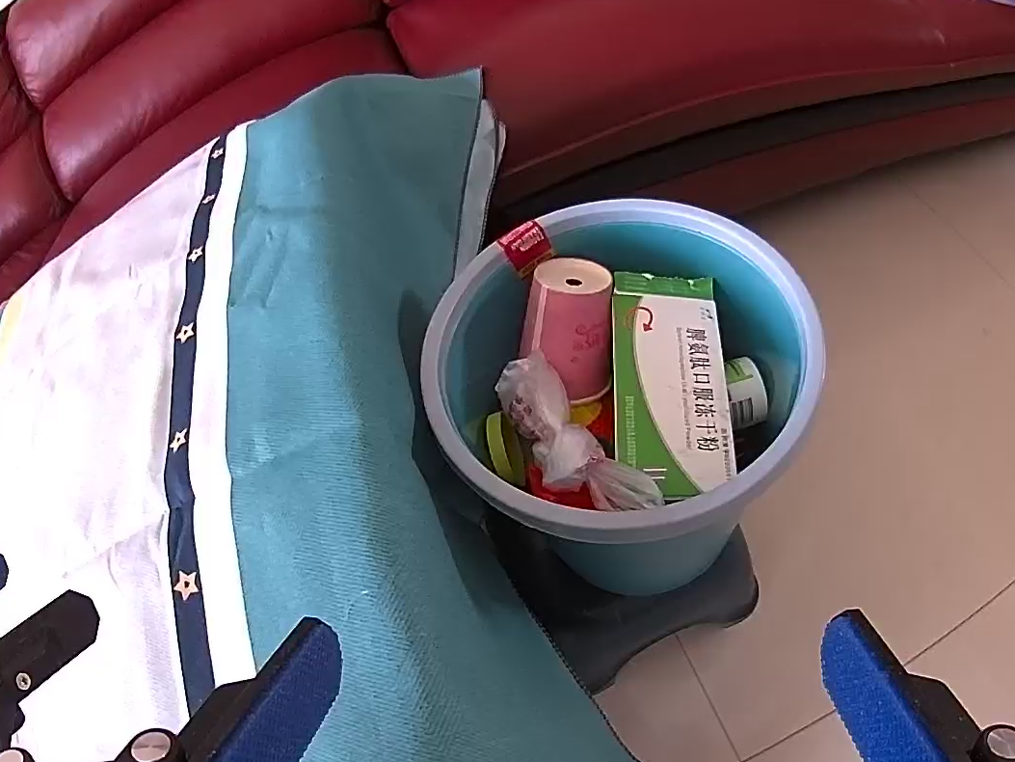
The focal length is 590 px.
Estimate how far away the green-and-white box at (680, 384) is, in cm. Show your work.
Real span ≈ 7.0 cm
Endpoints: (613, 386), (724, 384)
Span in the image = sqrt((724 - 613)^2 + (386 - 384)^2) = 111 px
Depth = focal length * real span / span in the image = 590 * 7.0 / 111 = 37.2 cm
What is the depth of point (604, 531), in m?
0.281
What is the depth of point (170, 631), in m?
0.231
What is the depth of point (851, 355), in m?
0.784
